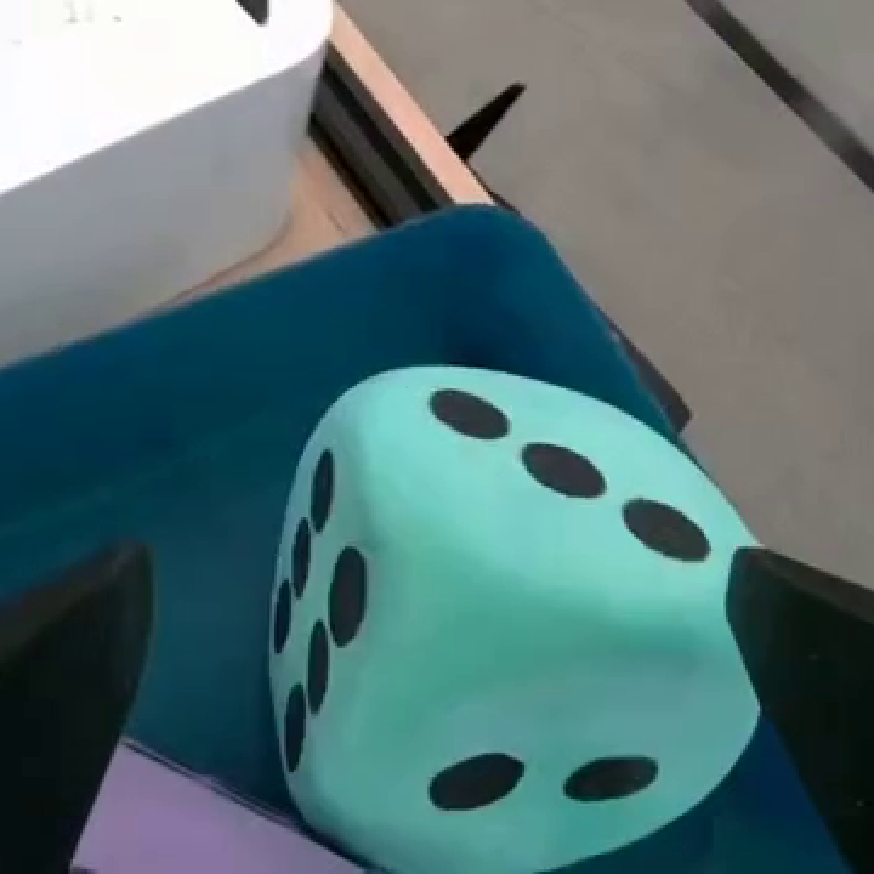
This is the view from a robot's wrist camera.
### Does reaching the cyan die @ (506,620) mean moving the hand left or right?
right

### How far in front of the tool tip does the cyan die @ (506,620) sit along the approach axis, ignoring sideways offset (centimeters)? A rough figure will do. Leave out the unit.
1

